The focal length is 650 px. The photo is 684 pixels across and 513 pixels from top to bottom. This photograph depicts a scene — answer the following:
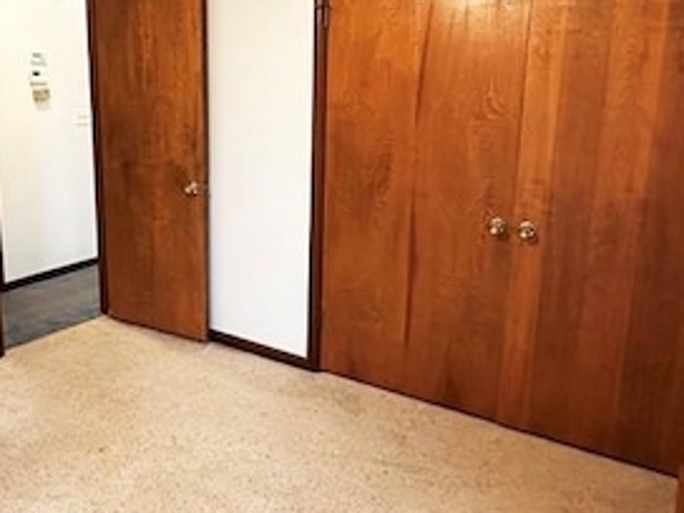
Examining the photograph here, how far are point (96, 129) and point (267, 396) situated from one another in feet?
5.89

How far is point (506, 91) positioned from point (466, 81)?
0.53ft

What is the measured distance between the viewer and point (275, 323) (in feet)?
10.9

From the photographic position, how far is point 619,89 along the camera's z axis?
2.33 metres

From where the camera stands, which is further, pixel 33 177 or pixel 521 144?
pixel 33 177

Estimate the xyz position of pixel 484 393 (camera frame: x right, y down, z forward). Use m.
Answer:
(0.57, 0.56, 2.85)

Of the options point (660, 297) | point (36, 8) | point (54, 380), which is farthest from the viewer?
point (36, 8)

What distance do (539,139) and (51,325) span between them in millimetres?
2832

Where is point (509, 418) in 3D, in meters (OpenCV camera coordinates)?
(0.67, 0.65, 2.82)

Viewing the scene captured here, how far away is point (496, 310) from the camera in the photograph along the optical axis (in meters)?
2.74

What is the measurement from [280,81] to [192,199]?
2.53 ft

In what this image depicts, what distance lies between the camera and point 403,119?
8.92 feet

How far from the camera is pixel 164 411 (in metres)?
2.77

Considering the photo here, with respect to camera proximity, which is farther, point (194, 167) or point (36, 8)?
point (36, 8)

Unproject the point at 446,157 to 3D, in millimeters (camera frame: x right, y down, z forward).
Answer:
(406, -416, 2671)

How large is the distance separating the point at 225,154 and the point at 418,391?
4.83ft

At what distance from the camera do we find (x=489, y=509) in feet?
7.54

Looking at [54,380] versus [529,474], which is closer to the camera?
[529,474]

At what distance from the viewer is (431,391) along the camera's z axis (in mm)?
2975

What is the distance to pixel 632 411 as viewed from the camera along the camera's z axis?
2.59 m

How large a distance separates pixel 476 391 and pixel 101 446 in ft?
5.08

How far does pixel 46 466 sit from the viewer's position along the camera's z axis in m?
2.33

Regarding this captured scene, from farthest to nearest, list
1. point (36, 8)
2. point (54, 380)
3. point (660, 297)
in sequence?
point (36, 8) > point (54, 380) > point (660, 297)
